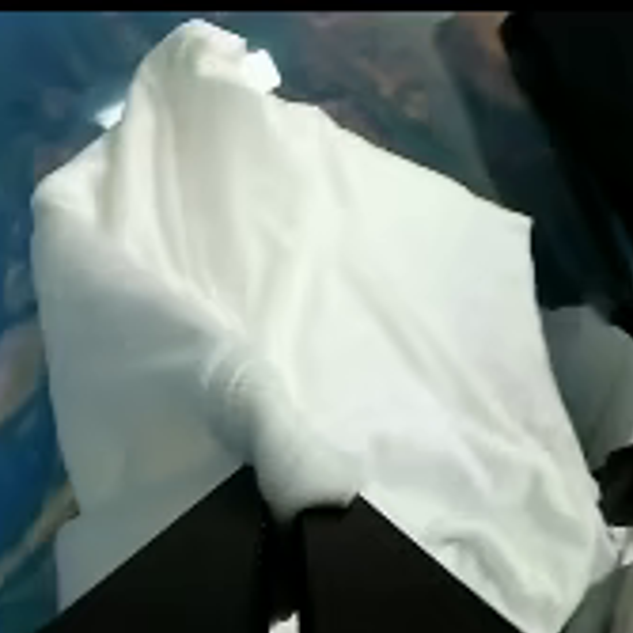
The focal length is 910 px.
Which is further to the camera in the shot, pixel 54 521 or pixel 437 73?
pixel 437 73

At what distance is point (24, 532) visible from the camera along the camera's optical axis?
334mm

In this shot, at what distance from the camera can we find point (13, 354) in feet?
1.156

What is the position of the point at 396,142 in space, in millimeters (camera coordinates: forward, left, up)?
(653, -56, 124)

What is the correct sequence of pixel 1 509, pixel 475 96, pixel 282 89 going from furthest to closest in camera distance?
pixel 475 96 > pixel 282 89 > pixel 1 509

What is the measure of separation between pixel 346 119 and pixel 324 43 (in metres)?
0.051

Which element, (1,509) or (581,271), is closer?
(1,509)

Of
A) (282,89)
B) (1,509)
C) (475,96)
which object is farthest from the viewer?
(475,96)

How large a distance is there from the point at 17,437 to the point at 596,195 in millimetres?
707

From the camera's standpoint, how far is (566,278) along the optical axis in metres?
0.854

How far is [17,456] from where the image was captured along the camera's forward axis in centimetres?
34.2

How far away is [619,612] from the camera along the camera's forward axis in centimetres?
76.1

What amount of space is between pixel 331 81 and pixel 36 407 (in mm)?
335

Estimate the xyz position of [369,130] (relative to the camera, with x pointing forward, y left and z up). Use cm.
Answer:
(62.6, -3.6, 12.6)

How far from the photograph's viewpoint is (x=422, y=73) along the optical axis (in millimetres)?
713

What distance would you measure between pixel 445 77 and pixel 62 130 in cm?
42.2

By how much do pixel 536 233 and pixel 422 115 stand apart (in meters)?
0.187

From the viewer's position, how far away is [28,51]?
0.394 m

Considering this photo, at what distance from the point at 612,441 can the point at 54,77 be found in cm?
64.4

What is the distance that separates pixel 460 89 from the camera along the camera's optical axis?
763 mm

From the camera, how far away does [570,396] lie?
31.76 inches

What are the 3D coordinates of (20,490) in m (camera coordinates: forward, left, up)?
(0.338, 0.112, -0.066)
